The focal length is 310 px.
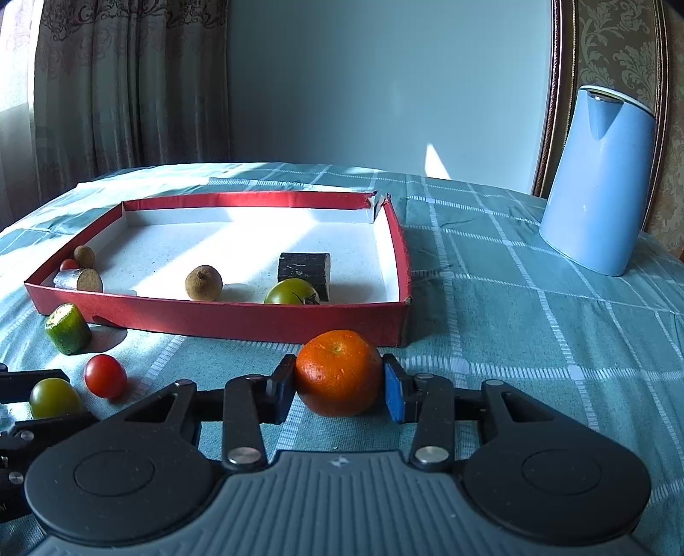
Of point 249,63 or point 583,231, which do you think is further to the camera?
point 249,63

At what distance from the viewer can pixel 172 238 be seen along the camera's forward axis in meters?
0.314

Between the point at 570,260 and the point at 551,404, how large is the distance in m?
0.265

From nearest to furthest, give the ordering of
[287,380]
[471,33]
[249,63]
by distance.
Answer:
[287,380] → [471,33] → [249,63]

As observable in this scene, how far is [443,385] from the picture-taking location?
0.089 m

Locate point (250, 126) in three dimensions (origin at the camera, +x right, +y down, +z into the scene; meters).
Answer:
(-0.371, -0.672, 1.208)

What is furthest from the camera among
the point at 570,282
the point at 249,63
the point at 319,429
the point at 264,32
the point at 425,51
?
the point at 249,63

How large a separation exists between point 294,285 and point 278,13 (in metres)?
1.305

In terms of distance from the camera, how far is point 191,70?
0.967 m

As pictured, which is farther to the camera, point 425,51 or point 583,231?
point 425,51

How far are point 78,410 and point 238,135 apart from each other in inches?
54.13

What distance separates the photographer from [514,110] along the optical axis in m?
0.775

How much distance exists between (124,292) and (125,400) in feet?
0.390

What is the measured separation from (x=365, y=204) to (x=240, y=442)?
1.017 feet

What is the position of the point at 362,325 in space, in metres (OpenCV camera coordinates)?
(0.014, 0.024, 0.186)

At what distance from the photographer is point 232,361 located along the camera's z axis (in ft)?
0.602

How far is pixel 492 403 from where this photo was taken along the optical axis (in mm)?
74

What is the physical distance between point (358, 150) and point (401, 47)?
0.417m

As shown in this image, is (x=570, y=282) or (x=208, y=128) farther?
(x=208, y=128)

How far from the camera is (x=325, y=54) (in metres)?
0.941

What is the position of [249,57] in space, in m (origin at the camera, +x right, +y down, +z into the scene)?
(-0.366, -0.943, 1.048)

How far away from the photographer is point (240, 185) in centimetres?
47.6

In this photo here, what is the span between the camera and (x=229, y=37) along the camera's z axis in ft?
3.360
